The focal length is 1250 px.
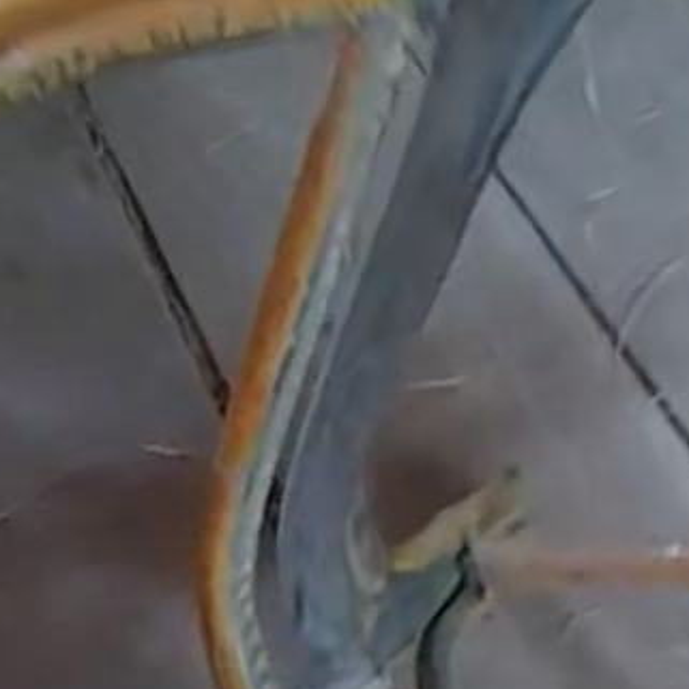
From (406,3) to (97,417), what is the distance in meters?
0.66

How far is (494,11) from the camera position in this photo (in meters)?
0.44

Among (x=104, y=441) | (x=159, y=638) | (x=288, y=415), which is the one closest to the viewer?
(x=288, y=415)

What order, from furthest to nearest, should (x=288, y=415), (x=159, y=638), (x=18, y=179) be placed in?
(x=18, y=179) > (x=159, y=638) > (x=288, y=415)

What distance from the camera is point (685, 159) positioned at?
3.698 ft

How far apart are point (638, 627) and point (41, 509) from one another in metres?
0.46

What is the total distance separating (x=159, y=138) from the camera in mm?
1188

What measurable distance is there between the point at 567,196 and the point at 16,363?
497mm

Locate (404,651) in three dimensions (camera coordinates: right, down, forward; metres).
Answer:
(0.034, 0.170, 0.703)

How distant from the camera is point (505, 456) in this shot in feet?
3.15

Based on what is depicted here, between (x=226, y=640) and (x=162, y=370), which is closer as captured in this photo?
(x=226, y=640)

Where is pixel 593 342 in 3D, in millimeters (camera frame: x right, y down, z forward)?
(202, -3, 1010)

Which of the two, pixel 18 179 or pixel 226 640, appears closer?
pixel 226 640

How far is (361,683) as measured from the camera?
1.959ft

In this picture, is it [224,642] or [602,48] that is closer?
[224,642]

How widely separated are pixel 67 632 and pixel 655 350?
533 mm

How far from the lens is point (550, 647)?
35.66 inches

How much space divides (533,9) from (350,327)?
0.487 feet

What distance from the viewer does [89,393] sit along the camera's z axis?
103.2cm

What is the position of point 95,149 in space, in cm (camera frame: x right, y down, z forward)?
(-23.4, -18.4, 116.7)

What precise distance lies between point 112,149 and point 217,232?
13.0cm

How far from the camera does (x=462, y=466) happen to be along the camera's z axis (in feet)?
3.14

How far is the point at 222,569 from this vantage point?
1.845 ft
